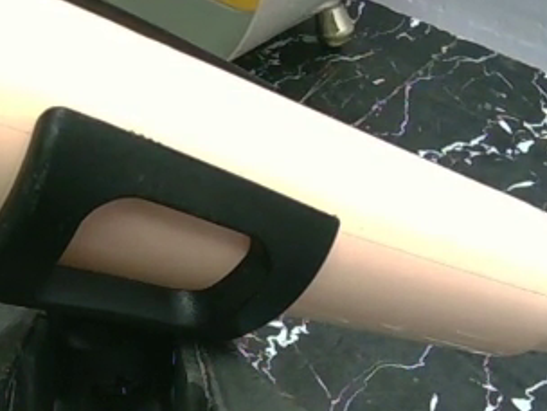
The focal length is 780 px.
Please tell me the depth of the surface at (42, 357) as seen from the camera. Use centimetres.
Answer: The range from the camera to the surface at (42, 357) is 11.6 centimetres.
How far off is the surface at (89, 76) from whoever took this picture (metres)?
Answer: Relative to the camera, the surface at (89, 76) sits at a depth of 0.087 metres.
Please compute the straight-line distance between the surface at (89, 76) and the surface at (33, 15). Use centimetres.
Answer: The vector from the surface at (89, 76) to the surface at (33, 15) has a length of 0.9 centimetres.
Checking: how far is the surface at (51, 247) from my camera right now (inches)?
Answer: The depth of the surface at (51, 247) is 3.4 inches.
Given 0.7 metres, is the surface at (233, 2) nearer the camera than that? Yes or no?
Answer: Yes
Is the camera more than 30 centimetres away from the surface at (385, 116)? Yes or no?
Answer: Yes
